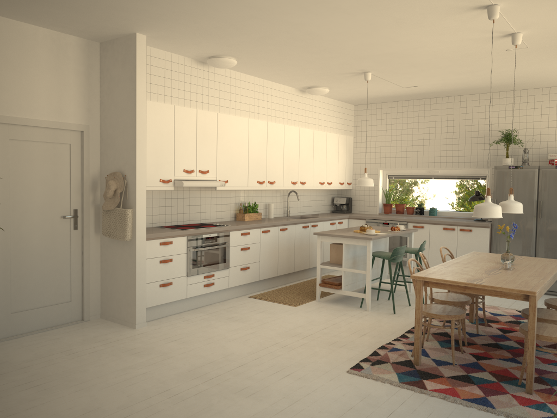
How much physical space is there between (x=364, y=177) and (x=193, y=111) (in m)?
2.29

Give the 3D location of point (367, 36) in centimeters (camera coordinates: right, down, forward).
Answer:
(86, -163, 465)

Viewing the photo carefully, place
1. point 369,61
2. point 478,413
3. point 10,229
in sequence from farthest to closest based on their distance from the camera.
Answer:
point 369,61 > point 10,229 > point 478,413

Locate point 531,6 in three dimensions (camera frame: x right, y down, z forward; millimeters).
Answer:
(2008, -1574, 3825)

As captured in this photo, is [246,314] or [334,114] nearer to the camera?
[246,314]

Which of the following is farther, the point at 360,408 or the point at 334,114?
the point at 334,114

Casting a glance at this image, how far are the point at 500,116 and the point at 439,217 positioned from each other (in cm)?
181

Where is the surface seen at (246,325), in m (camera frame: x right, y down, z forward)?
(-0.33, 1.24, 4.96)

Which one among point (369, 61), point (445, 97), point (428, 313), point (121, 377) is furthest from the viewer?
point (445, 97)

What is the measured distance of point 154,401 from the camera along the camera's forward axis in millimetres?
3235

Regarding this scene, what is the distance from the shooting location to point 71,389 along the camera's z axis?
3390 millimetres

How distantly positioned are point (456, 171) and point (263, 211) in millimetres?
3246

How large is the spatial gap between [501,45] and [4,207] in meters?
5.06

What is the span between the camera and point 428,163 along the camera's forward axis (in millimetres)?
7999

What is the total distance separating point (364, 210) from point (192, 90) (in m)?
4.26

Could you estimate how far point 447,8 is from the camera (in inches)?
154

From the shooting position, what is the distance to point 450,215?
313 inches

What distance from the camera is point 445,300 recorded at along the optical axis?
14.5 ft

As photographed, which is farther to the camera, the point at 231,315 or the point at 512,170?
the point at 512,170

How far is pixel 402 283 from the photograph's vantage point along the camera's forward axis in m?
7.17

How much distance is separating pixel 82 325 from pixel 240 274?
6.43 feet

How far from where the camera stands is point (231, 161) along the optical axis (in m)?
6.22

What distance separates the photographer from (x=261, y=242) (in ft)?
21.1
